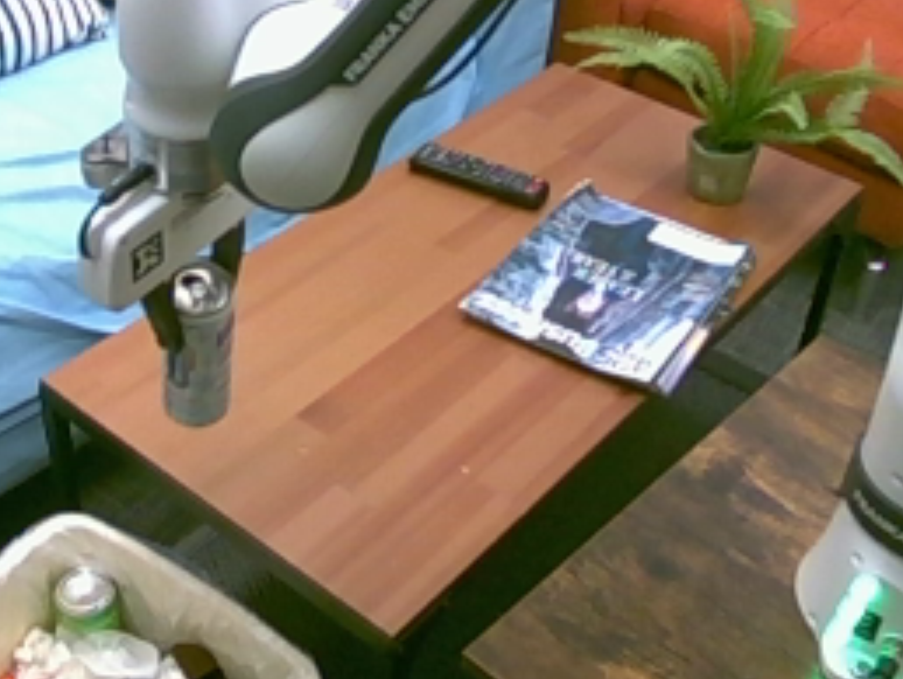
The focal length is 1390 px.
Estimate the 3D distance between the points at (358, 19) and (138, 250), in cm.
26.8
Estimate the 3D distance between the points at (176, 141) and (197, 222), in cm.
9.3
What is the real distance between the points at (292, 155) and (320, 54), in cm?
6.2
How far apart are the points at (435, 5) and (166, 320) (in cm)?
38.9
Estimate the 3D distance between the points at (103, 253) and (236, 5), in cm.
19.5
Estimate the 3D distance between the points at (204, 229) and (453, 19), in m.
0.31
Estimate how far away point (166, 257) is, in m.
0.98
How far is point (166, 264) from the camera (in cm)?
98.9
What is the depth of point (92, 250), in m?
0.94
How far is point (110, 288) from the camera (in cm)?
95.1
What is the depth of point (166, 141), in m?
0.92
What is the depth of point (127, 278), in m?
0.96
